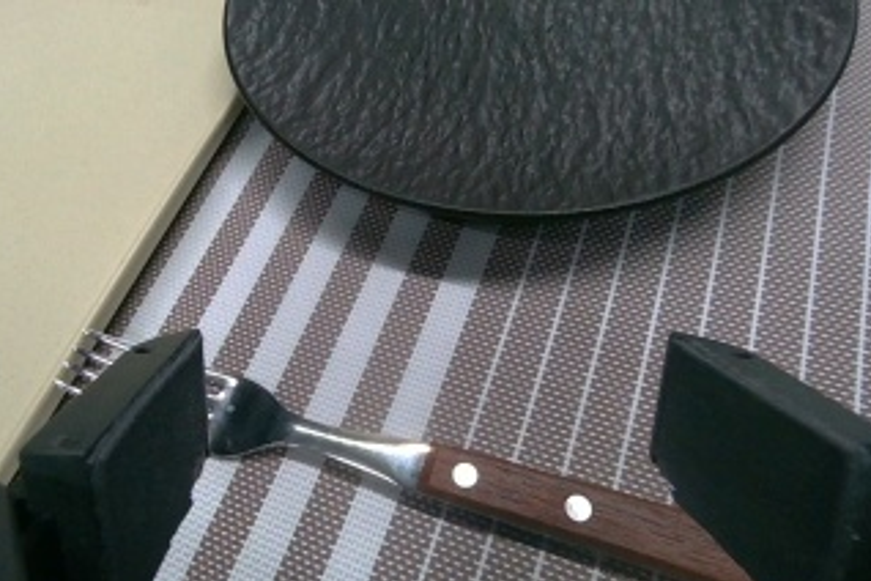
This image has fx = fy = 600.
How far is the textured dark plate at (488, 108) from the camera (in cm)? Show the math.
Physical size ≈ 16.6 cm
Edge pixels: (256, 109), (812, 109)
Size in the image = 812 - 256 = 556 px
Depth = focal length × physical size / size in the image = 600 × 16.6 / 556 = 17.9 cm
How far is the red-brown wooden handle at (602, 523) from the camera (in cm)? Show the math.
Physical size ≈ 1.4 cm
Edge pixels: (594, 549), (614, 491)
Size in the image = √((614 - 594)² + (549 - 491)²) = 61 px
Depth = focal length × physical size / size in the image = 600 × 1.4 / 61 = 13.8 cm
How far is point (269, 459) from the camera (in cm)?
16.6
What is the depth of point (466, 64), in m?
0.208
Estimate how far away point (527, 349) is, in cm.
17.0
